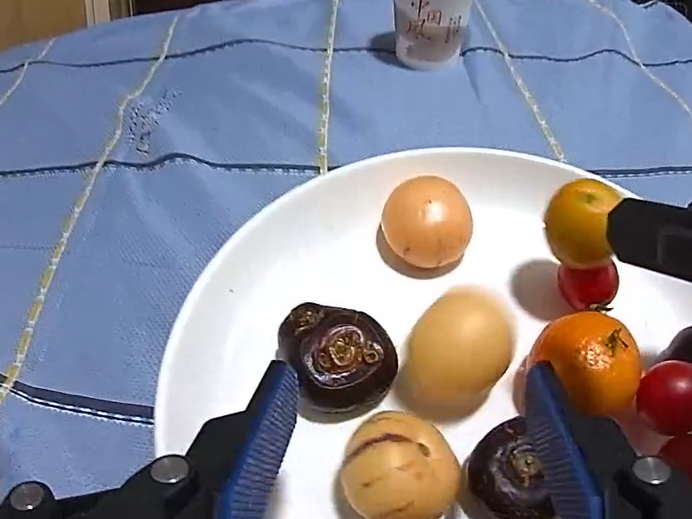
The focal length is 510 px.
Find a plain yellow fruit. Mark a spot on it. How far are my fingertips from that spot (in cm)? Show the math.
Where the fingertips would meet: pixel (408, 379), depth ≈ 13.1 cm
Plain yellow fruit: pixel (458, 355), depth ≈ 17.1 cm
Ahead = object depth − fingertip depth = 17.1 − 13.1 = 4.0 cm
Right of the fingertips ≈ 1.7 cm
Down from the fingertips ≈ 0.2 cm
Total distance = √(ahead² + right² + down²) = √(4.0² + 1.7² + 0.2²) = 4.4 cm
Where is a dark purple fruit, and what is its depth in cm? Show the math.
Location: (338, 357)
Edge pixels: (279, 351), (396, 371)
Size in the image = √((396 − 279)² + (371 − 351)²) = 119 px
Real size ≈ 4.4 cm
Depth = focal length × real size / size in the image = 510 × 4.4 / 119 = 18.9 cm
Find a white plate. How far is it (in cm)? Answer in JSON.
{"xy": [251, 281], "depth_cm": 20.5}
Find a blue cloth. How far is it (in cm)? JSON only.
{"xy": [86, 214], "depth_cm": 25.8}
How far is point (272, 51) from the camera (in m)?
0.395
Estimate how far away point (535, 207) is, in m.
0.256
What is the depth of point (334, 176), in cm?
23.7
